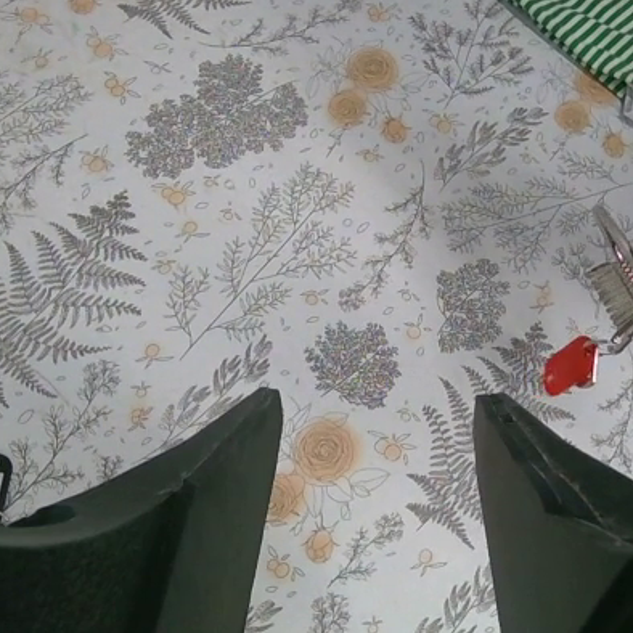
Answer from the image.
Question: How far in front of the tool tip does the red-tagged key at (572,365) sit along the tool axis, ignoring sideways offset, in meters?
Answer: 0.138 m

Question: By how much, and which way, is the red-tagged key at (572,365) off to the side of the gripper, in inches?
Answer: 4.5 in to the right

